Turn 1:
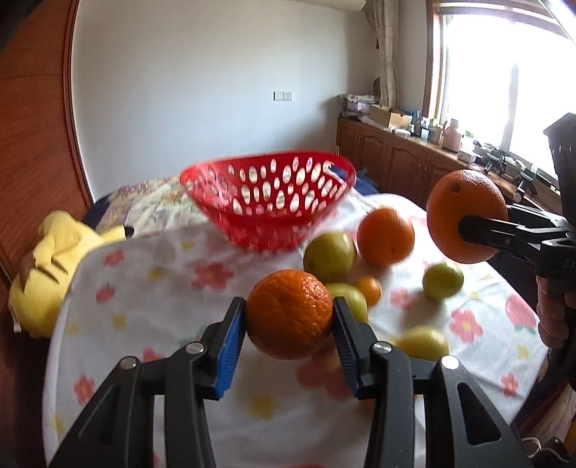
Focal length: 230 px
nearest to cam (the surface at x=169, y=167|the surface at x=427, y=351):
the surface at x=427, y=351
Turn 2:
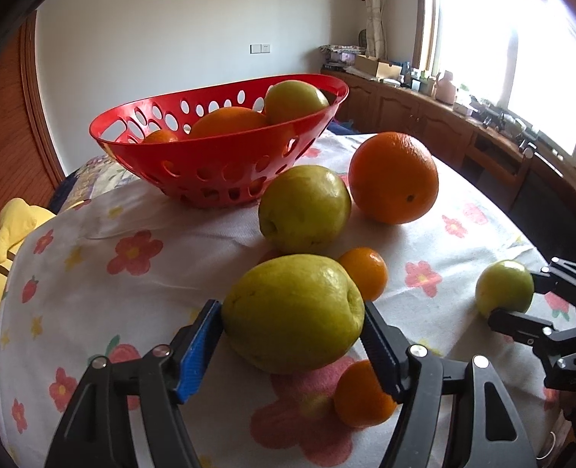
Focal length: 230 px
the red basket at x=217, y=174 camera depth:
145 millimetres
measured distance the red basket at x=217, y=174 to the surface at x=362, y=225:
126 millimetres
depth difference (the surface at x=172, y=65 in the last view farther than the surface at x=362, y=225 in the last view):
1106 millimetres
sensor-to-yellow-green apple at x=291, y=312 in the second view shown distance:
82 millimetres
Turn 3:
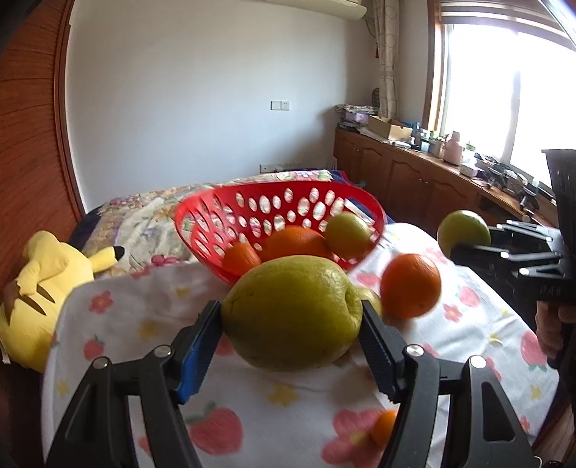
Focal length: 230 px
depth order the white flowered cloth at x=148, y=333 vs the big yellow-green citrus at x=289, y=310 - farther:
the white flowered cloth
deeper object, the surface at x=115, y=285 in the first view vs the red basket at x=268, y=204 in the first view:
the red basket at x=268, y=204 in the first view
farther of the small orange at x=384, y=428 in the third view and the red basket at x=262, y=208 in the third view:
the red basket
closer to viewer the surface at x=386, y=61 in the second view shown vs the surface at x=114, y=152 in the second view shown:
the surface at x=114, y=152 in the second view shown
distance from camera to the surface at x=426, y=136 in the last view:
1506 millimetres
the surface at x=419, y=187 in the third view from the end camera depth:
1399 millimetres
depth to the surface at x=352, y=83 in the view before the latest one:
1523 millimetres
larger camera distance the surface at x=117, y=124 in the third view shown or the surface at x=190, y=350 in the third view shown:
the surface at x=117, y=124 in the third view shown
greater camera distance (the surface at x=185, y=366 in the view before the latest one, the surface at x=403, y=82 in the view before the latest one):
the surface at x=403, y=82 in the view before the latest one
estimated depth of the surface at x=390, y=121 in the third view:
1719 millimetres
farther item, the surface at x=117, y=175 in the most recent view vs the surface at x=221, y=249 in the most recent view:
the surface at x=117, y=175 in the most recent view
